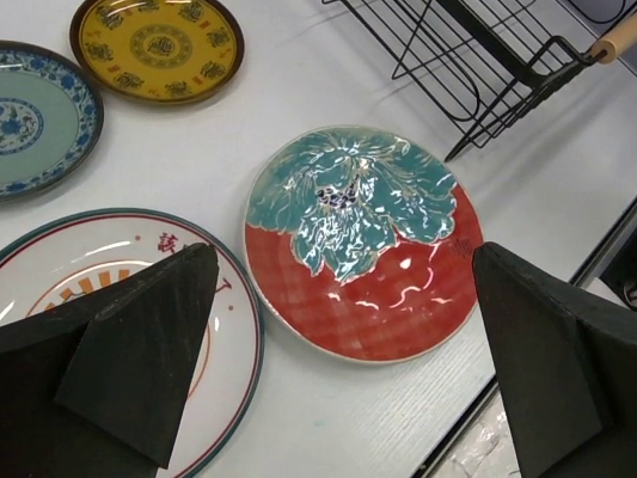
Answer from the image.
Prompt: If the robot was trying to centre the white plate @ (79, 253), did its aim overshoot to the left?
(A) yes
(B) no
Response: (B)

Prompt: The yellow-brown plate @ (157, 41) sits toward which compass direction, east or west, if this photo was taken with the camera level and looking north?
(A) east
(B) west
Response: (B)

